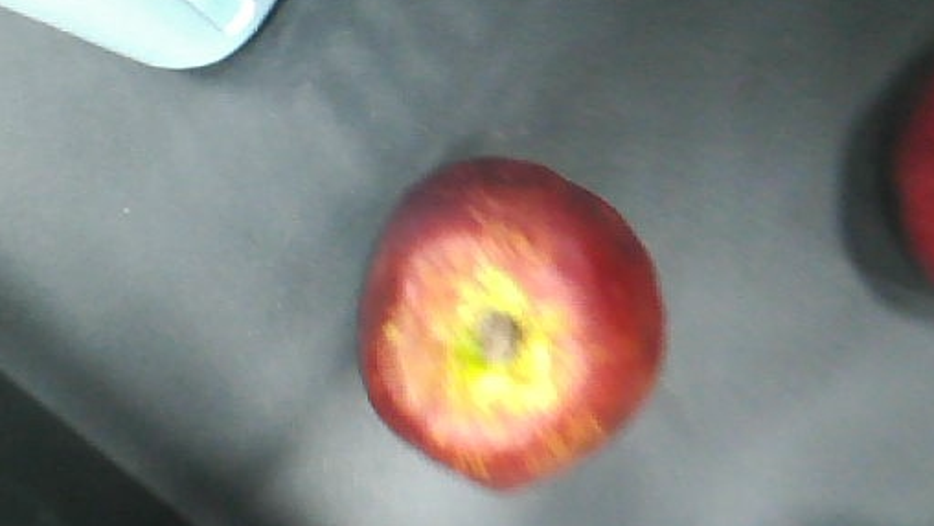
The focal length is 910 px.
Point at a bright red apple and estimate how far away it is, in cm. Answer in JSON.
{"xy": [513, 308], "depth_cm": 18.5}
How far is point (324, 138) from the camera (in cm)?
25.0
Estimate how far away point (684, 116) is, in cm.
24.9
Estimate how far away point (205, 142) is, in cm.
25.0
